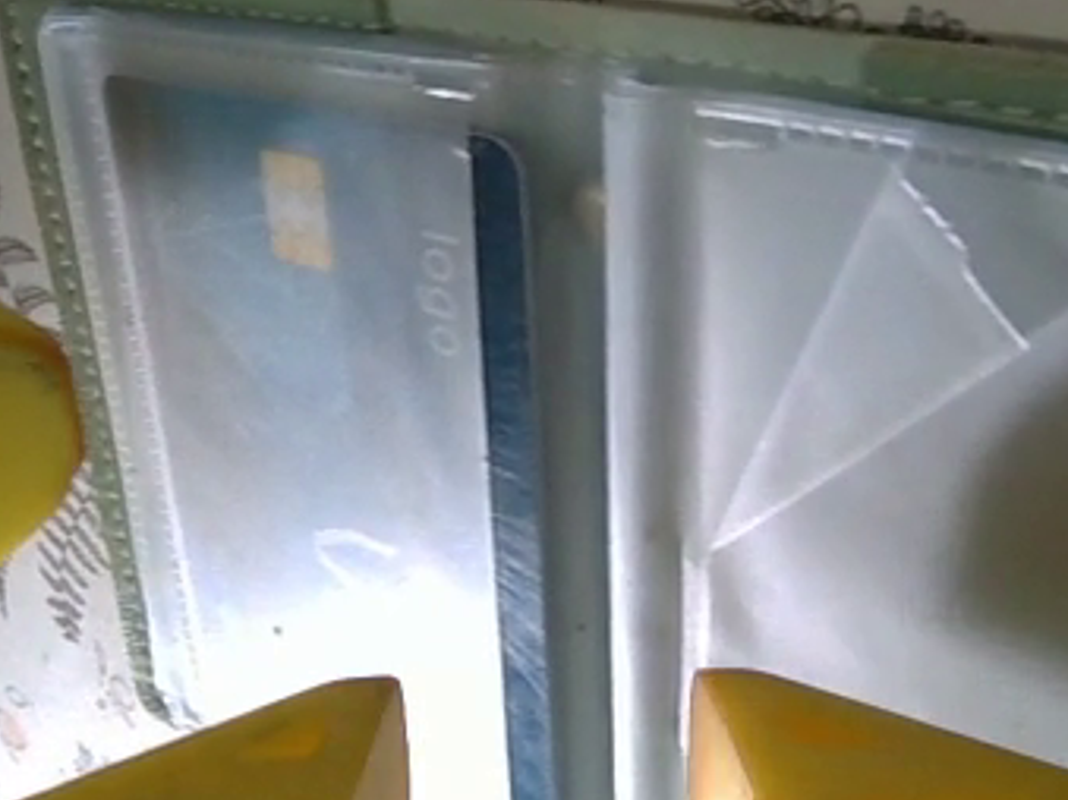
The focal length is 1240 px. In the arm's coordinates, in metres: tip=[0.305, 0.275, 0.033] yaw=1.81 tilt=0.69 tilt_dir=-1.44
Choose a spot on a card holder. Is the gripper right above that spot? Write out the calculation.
Card holder: pixel (549, 360)
Spot straight below the gripper: (654, 639)
Gap right in the image: about -0.010 m
Gap up in the image: about 0.023 m
Image right, in the arm's axes = (cos(yaw), sin(yaw)) = (cos(1.81), sin(1.81)) = (-0.237, 0.972)
Image up, in the arm's axes = (-sin(yaw), cos(yaw)) = (-0.972, -0.237)
Move = gap right * image right + gap up * image up = -0.010 * (-0.237, 0.972) + 0.023 * (-0.972, -0.237) = (-0.020, -0.015) m
New position = tip + move = (0.305, 0.275) + (-0.020, -0.015) = (0.285, 0.260) m
Length of the move = sqrt((-0.020)^2 + (-0.015)^2) = 0.025 m
Lined up (within 0.02 m)? 0.025 >= 0.02, so no
